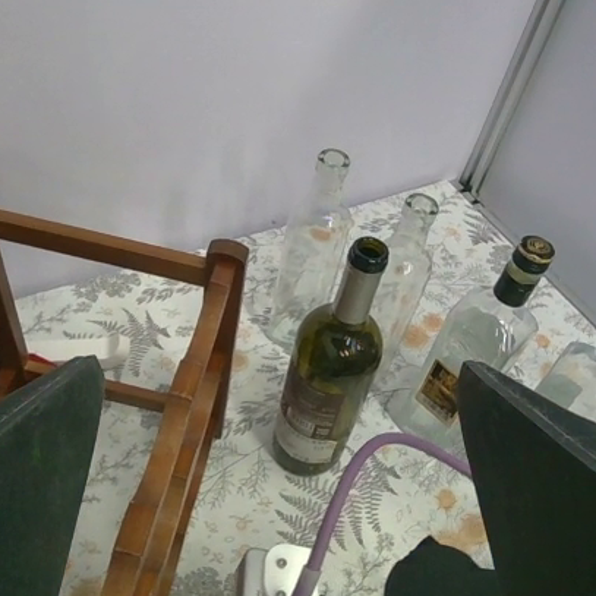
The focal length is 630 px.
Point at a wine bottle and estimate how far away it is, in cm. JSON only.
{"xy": [488, 330], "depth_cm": 53.4}
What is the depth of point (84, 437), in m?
0.135
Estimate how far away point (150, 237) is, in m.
0.786
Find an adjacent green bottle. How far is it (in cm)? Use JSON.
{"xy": [337, 352], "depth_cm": 49.9}
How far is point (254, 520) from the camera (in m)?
0.602
